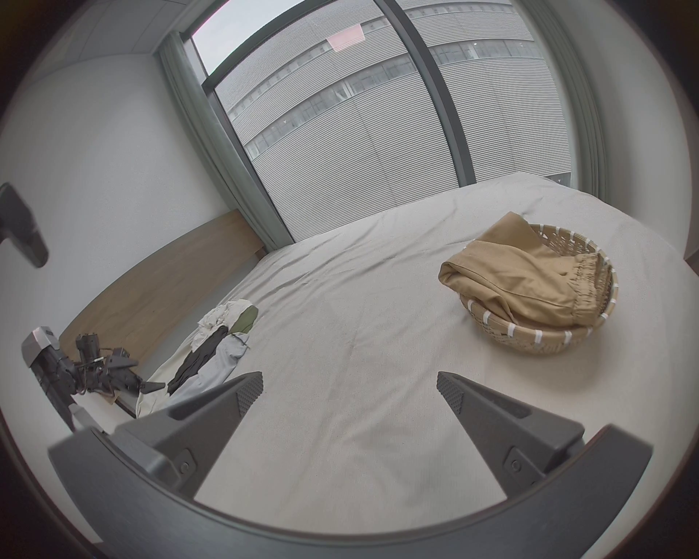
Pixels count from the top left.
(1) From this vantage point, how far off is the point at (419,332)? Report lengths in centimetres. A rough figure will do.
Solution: 33
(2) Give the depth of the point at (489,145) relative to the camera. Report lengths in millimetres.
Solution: 811
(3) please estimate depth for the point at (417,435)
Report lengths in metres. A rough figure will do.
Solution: 0.19
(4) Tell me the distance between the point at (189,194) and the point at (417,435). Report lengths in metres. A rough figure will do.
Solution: 1.71
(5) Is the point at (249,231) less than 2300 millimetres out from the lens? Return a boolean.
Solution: True
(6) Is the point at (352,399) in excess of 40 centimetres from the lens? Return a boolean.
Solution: False
